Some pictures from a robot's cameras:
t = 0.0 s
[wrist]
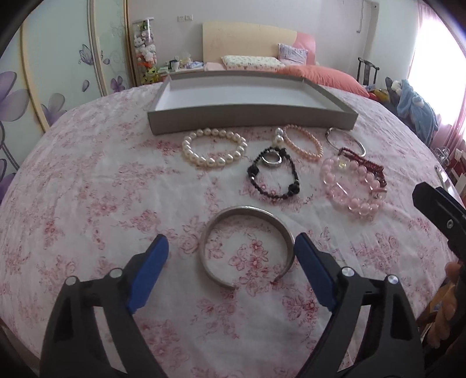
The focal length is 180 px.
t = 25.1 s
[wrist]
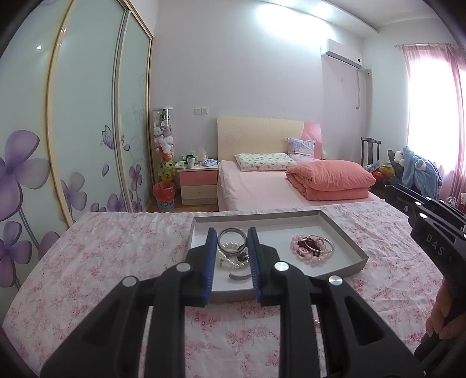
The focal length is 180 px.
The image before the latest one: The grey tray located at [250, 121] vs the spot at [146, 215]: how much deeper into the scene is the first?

8.4 cm

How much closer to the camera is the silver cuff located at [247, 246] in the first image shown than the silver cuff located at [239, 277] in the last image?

14.5 cm

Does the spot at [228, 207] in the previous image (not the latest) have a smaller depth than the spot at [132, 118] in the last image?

Yes

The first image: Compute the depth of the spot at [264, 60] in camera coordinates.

159.2 cm

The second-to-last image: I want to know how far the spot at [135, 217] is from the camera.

13.6 cm

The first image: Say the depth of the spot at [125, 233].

12.5 cm

